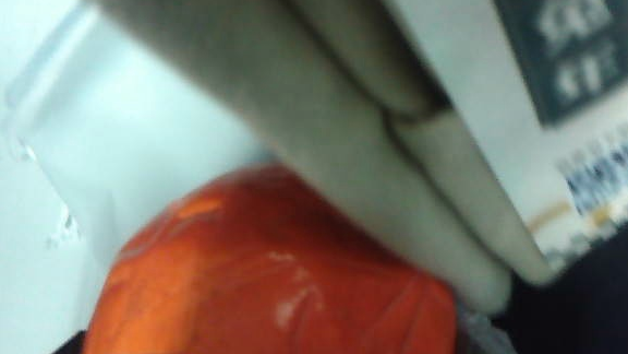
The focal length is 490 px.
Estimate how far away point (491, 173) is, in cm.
7.6
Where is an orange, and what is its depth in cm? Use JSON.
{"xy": [270, 310], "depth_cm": 7.4}
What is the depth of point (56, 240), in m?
0.171
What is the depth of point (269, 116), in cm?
5.8
